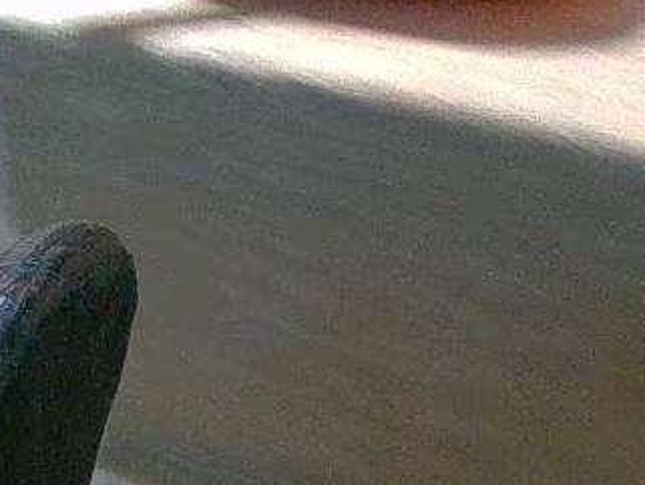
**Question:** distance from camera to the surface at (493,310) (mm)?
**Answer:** 188 millimetres

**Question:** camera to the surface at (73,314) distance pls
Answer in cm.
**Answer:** 8 centimetres

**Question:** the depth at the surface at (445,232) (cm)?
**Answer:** 18 centimetres

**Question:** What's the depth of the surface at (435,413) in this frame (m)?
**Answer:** 0.21 metres

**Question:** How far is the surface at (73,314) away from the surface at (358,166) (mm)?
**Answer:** 109 millimetres

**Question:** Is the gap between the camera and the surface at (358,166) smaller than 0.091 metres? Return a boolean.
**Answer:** False

